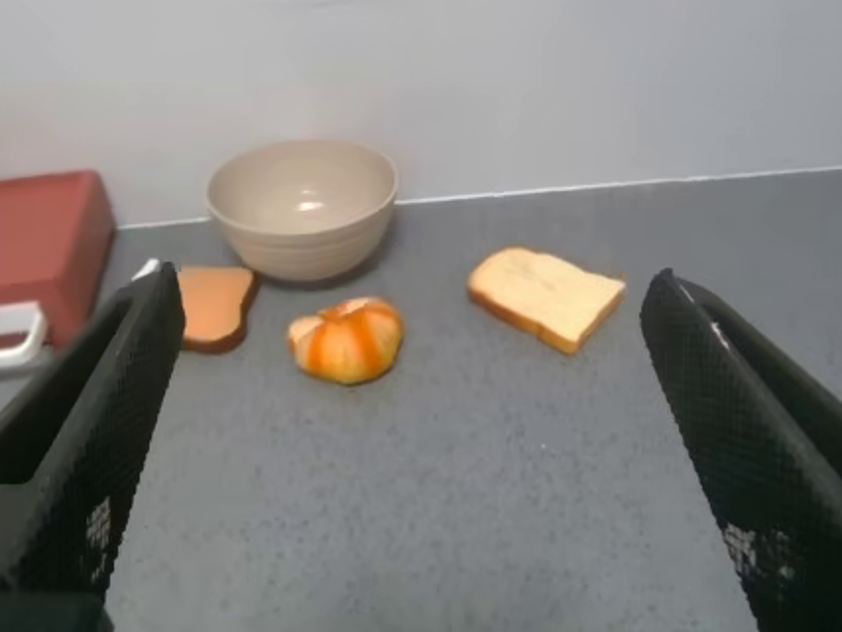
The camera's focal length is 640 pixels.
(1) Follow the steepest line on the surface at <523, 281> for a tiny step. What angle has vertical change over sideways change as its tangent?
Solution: Roughly 0 deg
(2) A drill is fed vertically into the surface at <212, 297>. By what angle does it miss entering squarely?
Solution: Roughly 0 deg
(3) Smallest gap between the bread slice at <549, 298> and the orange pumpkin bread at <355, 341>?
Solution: Roughly 9.0 cm
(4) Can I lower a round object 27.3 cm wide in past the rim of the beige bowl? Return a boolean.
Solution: False
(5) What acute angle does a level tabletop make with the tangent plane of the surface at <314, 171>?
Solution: Roughly 59 deg
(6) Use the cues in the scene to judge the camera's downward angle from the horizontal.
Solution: Roughly 41 deg
